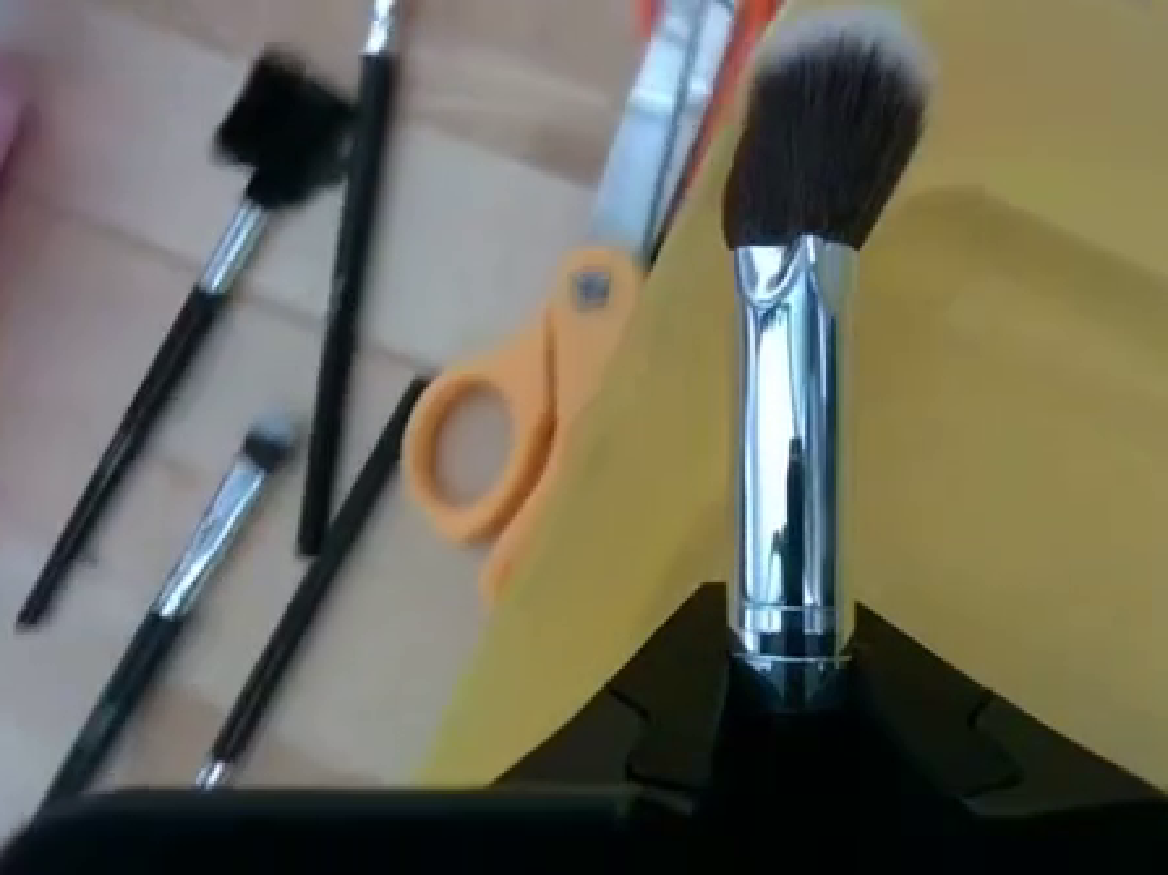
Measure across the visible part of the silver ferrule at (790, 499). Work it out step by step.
Actual size ≈ 4.5 cm
Edges: (787, 709), (794, 241)
Size in pixels = √((794 − 787)² + (709 − 241)²) = 468 px
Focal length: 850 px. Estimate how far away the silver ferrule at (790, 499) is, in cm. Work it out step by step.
Depth = focal length × actual size ÷ size in pixels = 850 × 4.5 ÷ 468 = 8.2 cm
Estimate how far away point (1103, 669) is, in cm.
14.7
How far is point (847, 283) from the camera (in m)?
0.085
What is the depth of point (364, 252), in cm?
17.6
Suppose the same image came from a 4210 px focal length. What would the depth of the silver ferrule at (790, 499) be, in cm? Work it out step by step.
Depth = focal length × actual size ÷ size in pixels = 4210 × 4.5 ÷ 468 = 40.5 cm
